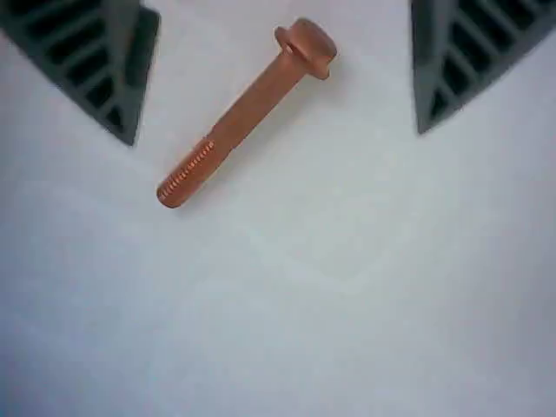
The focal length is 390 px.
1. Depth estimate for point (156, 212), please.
About 24.5 cm from the camera.
